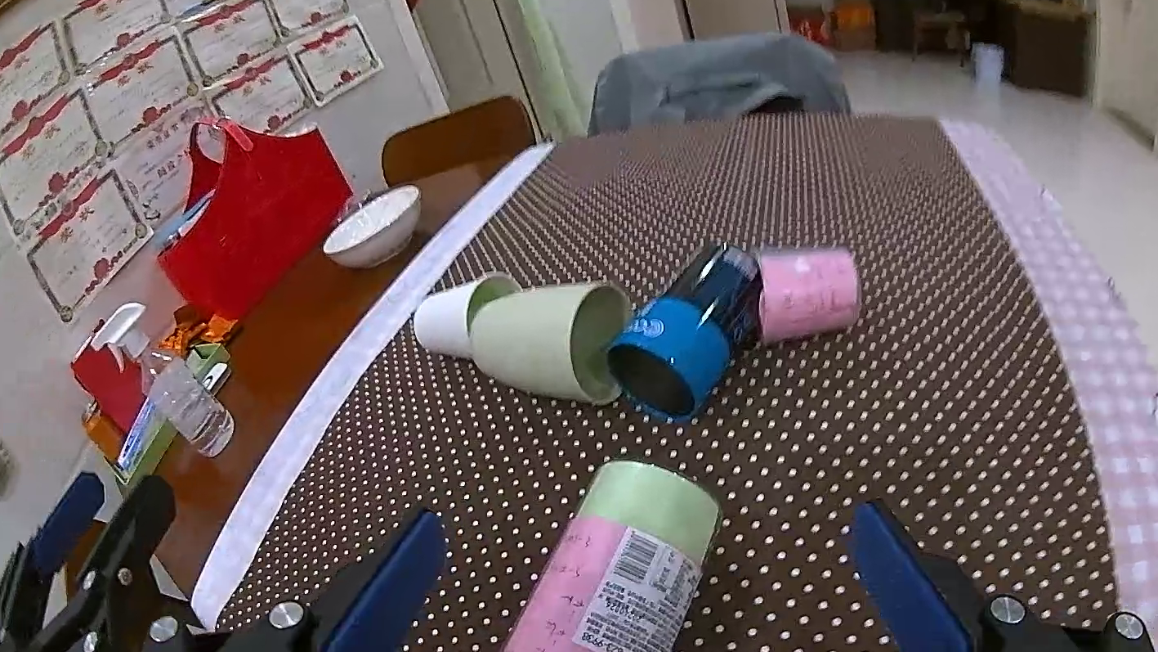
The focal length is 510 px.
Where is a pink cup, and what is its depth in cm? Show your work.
Position in the image: (808, 294)
Opposite edges: (807, 249), (810, 336)
Apparent span = sqrt((810 - 807)^2 + (336 - 249)^2) = 87 px
True span: about 5.6 cm
Distance = focal length * true span / apparent span = 510 * 5.6 / 87 = 32.8 cm
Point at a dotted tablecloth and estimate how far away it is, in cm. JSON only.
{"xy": [890, 393], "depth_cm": 28.8}
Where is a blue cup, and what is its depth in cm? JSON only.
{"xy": [677, 352], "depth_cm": 27.8}
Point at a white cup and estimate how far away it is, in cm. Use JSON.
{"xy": [444, 323], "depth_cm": 37.1}
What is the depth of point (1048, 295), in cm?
30.3
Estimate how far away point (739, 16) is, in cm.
294.5
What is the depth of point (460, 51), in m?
1.919
